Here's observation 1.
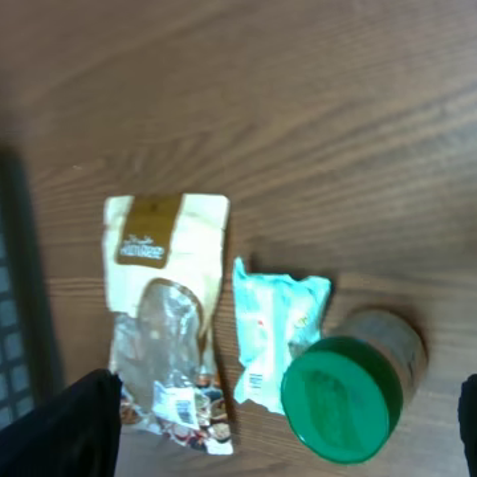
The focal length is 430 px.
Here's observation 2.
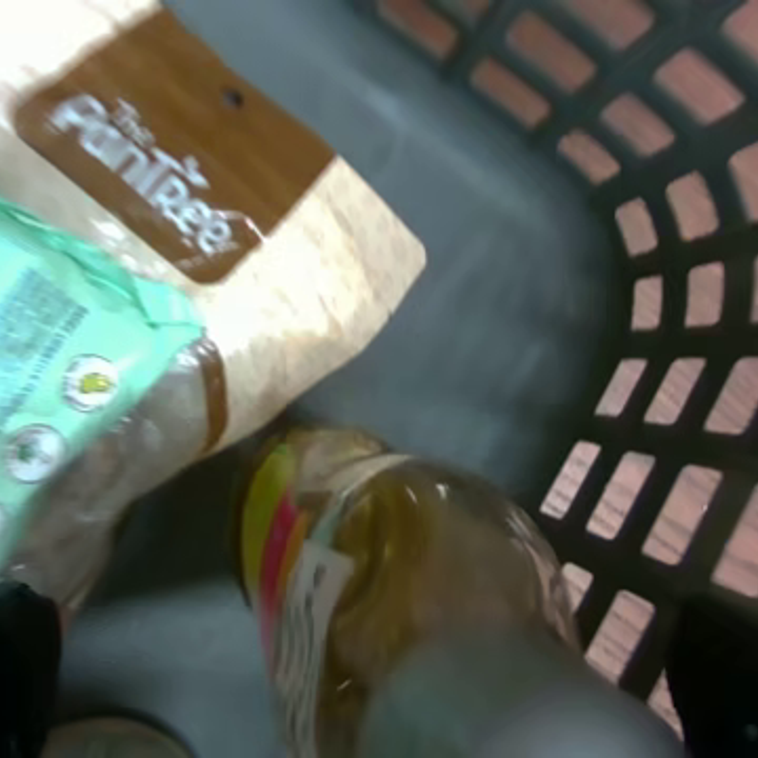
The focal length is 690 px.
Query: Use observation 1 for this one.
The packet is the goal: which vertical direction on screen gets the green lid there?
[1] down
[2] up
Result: [2]
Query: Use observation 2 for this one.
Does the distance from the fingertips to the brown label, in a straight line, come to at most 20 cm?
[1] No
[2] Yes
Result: [2]
